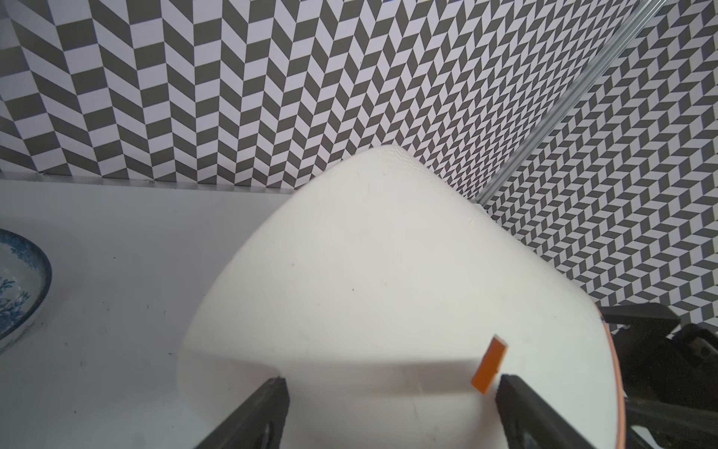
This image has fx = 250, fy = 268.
### How far into the scene is the point at x=538, y=250, counting from the camera? Report lengths in millimeters. Roughly is fine. Write numbers in words.
seven hundred seventy-seven millimetres

### Need depth of the point at x=170, y=305 from the camera. Report lengths in millimeters. Roughly is fine. Write numbers in words.
two hundred seventy-one millimetres

### Where along the depth axis is the point at x=502, y=91, counting from the camera? Report lengths in millimeters. Roughly is fine. Write numbers in words.
five hundred sixty-six millimetres

